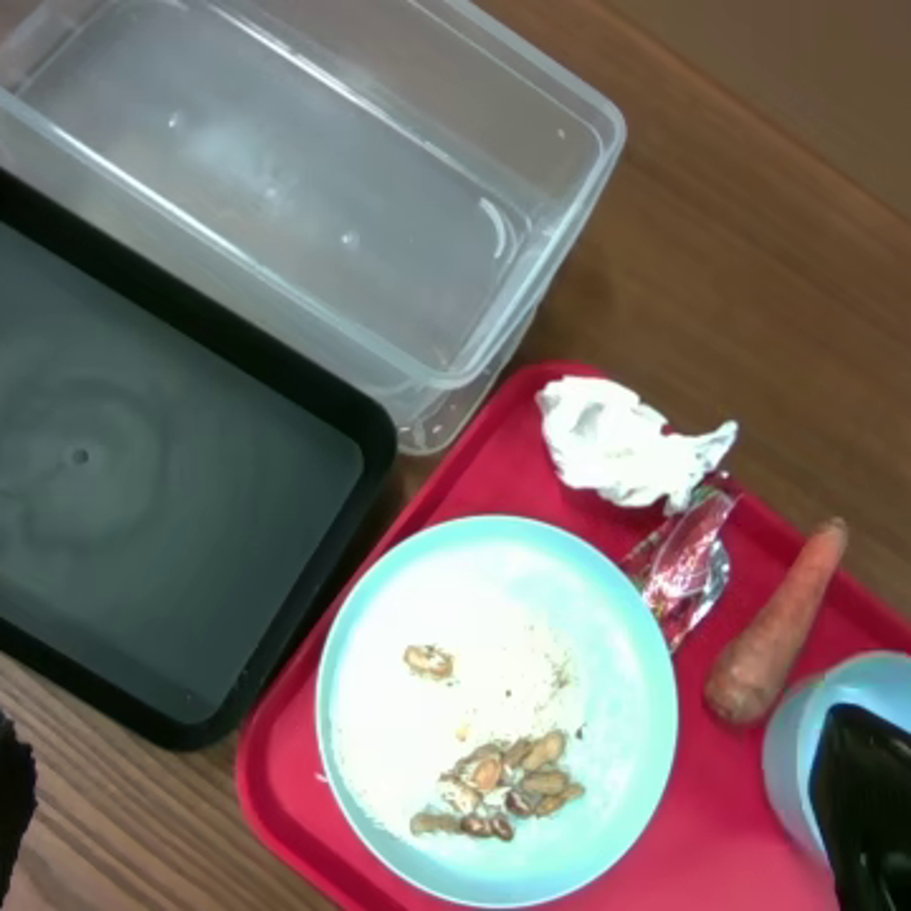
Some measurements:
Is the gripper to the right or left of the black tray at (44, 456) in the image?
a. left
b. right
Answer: b.
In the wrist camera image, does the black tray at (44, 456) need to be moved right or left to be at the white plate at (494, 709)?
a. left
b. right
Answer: b.
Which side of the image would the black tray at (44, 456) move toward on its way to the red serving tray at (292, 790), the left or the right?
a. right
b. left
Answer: a.
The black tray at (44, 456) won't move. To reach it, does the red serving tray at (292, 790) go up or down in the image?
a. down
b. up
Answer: b.
